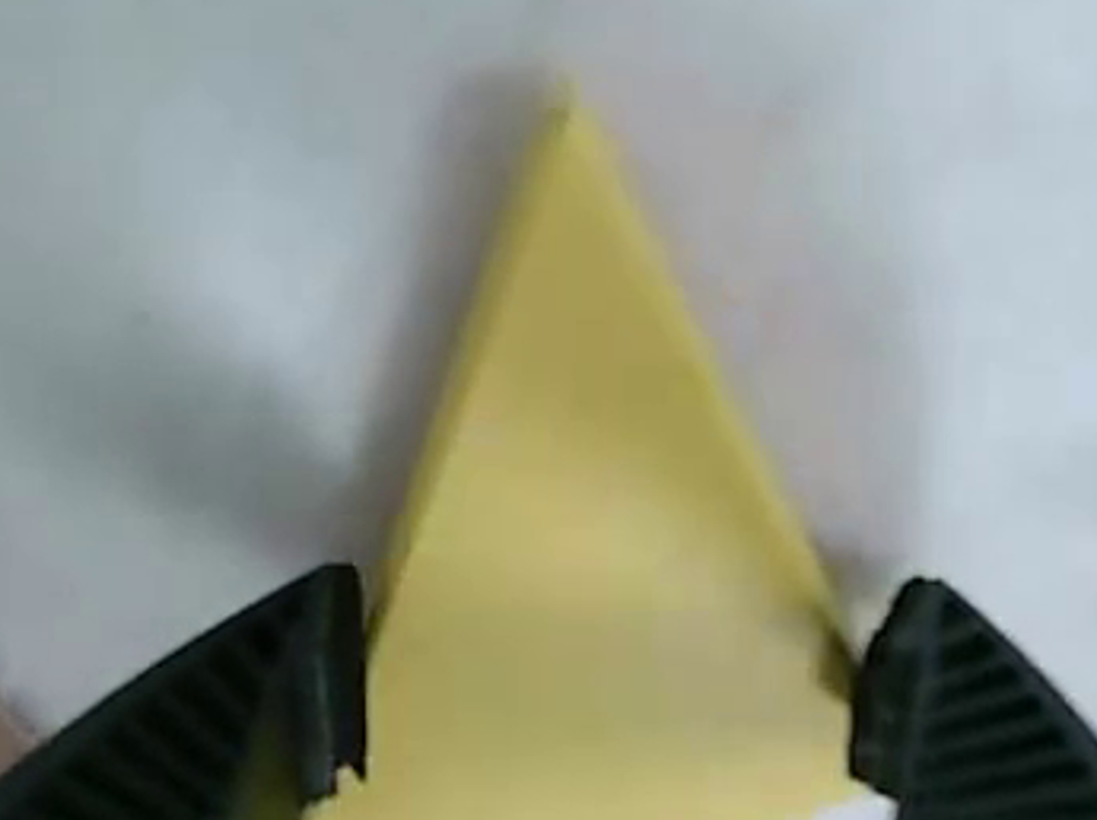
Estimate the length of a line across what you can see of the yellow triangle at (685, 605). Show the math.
Physical size ≈ 3.9 cm
Edges: (396, 524), (846, 651)
Size in the image = √((846 - 396)² + (651 - 524)²) = 468 px
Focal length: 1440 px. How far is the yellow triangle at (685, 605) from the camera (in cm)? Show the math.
Distance from the camera = focal length × physical size / size in the image = 1440 × 3.9 / 468 = 12.0 cm
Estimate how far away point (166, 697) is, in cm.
10.7
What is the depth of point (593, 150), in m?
0.105
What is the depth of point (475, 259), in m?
0.113
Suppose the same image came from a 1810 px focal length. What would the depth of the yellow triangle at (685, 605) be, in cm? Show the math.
Distance from the camera = focal length × physical size / size in the image = 1810 × 3.9 / 468 = 15.1 cm
